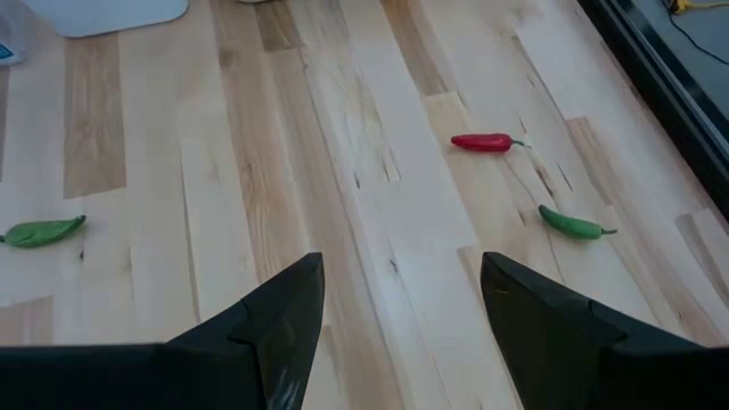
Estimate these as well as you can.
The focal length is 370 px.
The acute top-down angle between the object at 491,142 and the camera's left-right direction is 1 deg.
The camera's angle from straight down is 23 deg.
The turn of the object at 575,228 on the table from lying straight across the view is 23 deg.
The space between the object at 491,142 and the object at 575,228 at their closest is 2.2in.
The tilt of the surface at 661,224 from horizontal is 0 deg.
